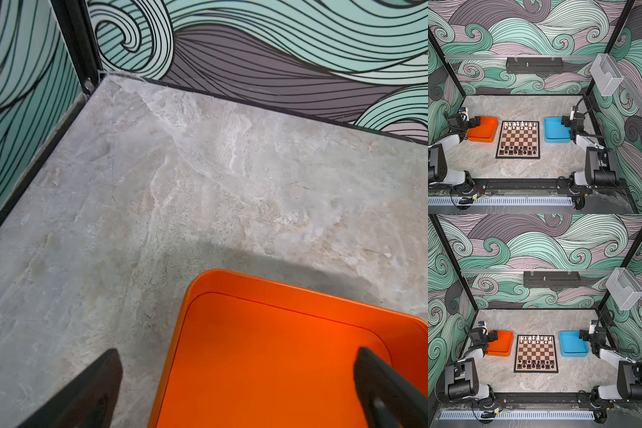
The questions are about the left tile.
| the orange tray located at column 270, row 370 relative to gripper (meters; positive means right and up and forward) | [0.027, -0.098, 0.059] |
